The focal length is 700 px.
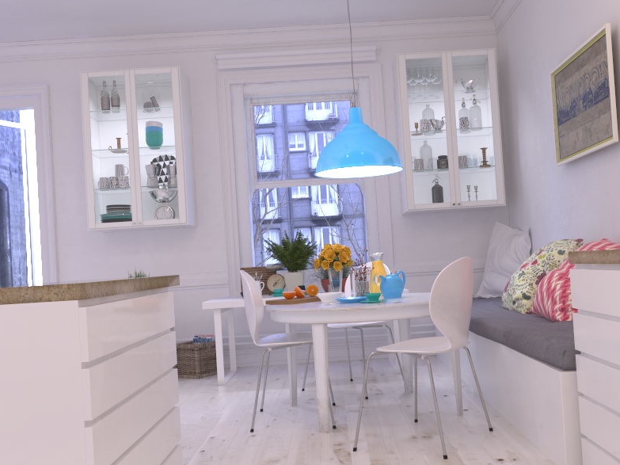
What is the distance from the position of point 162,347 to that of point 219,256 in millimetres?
3497

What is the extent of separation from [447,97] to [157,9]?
7.97 ft

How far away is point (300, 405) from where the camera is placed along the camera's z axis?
4235 millimetres

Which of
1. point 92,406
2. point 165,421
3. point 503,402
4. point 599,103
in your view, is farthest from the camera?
point 599,103

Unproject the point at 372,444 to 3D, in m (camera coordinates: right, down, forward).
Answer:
(0.29, 0.99, 3.25)

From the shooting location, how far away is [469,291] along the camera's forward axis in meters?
3.16

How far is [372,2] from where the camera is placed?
570 cm

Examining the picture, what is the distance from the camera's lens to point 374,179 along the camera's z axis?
6.21 meters

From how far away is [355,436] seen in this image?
3401 mm

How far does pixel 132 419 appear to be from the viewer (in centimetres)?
225

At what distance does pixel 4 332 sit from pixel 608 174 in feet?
10.6

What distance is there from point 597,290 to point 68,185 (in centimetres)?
502

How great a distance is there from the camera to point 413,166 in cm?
577

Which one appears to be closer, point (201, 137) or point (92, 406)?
point (92, 406)

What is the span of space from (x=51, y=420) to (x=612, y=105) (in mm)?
3093

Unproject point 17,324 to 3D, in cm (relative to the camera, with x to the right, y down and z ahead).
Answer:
(-78, 25, 191)

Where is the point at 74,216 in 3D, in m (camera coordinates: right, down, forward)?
(-2.06, -0.14, 6.23)

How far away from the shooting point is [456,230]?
6.13 meters

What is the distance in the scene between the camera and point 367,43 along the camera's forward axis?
622 cm

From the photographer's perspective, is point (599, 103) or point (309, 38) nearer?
point (599, 103)

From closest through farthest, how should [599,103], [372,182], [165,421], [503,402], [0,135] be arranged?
[165,421], [503,402], [599,103], [372,182], [0,135]

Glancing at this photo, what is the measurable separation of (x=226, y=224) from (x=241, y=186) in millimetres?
364
